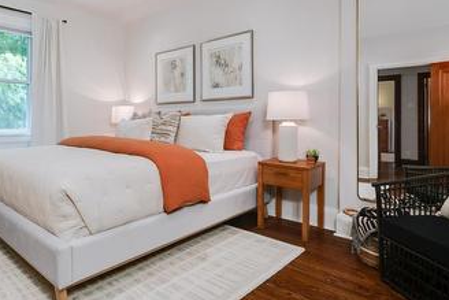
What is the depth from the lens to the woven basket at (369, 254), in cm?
206.2
